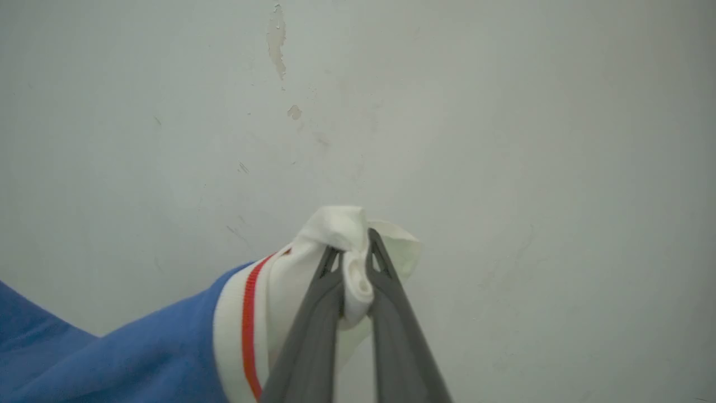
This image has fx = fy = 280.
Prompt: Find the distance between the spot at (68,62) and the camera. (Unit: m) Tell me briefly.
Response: Somewhere near 0.328 m.

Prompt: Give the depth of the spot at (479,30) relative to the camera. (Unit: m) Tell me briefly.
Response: The camera is 0.290 m from the spot at (479,30).

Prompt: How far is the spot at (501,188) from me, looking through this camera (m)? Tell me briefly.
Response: 0.338 m, roughly.

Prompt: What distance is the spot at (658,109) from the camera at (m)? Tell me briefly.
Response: 0.295 m from the camera.

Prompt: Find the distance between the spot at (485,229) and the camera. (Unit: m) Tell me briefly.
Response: Its depth is about 0.356 m.

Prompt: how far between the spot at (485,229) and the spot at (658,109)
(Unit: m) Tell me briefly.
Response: It's about 0.234 m.

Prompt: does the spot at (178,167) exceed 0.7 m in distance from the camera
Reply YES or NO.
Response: NO

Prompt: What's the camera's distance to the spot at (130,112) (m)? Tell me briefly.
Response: Maybe 0.344 m.

